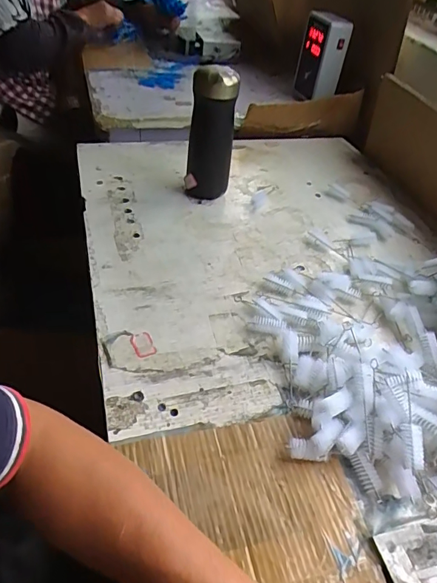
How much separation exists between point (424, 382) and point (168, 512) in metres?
0.312

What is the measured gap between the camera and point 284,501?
425mm

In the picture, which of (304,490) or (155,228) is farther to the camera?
(155,228)

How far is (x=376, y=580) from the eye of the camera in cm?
38.2

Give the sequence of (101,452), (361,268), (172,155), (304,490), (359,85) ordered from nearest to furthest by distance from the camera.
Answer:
(101,452)
(304,490)
(361,268)
(172,155)
(359,85)

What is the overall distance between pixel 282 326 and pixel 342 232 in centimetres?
27.1

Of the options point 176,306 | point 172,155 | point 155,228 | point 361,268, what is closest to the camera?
point 176,306

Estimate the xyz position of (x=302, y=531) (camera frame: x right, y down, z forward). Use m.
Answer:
(0.075, 0.214, 0.407)

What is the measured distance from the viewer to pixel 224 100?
70.7 cm

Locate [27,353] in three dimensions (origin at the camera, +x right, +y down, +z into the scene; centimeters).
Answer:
(-34.2, 11.1, 81.8)

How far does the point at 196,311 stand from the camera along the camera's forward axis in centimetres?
60.0

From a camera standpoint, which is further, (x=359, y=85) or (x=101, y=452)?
(x=359, y=85)

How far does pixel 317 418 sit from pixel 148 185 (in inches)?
22.64

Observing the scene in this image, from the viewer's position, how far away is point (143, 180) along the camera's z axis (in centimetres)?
88.7

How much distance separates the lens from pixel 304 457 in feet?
1.459

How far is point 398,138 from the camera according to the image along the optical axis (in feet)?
2.954

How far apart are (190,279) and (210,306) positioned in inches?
2.25

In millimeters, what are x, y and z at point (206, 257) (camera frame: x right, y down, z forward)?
(-18, -51, 686)

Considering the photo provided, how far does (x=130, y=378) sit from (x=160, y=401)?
44 millimetres

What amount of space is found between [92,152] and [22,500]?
30.79 inches

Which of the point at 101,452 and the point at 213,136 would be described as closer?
the point at 101,452

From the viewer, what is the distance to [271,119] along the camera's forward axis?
3.446 ft

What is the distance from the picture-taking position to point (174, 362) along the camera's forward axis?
53.4 cm
